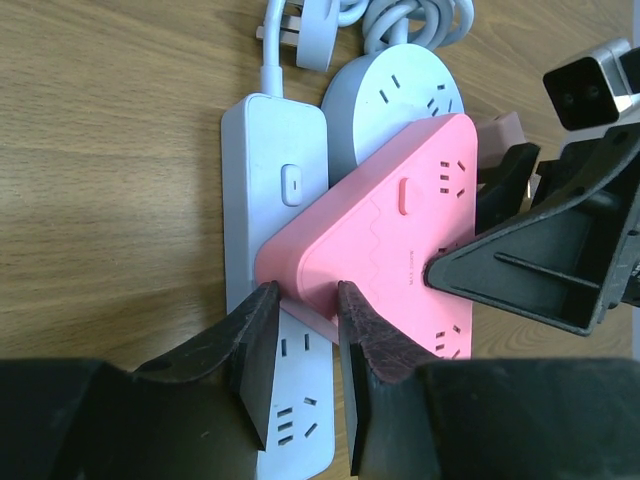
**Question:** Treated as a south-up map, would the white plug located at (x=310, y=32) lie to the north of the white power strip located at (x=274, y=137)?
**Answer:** No

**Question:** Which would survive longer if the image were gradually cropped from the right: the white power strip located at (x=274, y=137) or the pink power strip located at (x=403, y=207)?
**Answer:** The white power strip

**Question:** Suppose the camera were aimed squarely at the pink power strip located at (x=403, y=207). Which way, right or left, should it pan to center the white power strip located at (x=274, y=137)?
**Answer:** Left

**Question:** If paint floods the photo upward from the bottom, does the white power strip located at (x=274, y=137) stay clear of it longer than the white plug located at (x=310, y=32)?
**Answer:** No

